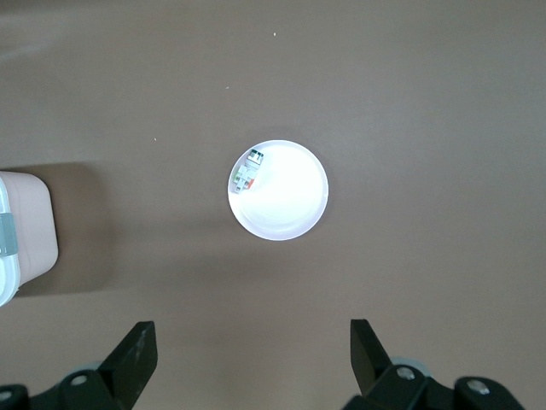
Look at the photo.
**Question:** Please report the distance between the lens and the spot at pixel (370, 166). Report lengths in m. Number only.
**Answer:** 0.615

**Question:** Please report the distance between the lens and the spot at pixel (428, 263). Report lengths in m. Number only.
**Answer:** 0.627

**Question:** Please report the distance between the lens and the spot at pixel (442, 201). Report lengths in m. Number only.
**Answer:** 0.616

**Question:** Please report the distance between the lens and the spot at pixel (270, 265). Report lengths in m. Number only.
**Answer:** 0.640

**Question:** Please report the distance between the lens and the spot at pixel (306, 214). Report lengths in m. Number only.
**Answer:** 0.624

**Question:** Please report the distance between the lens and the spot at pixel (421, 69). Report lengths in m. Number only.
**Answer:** 0.596

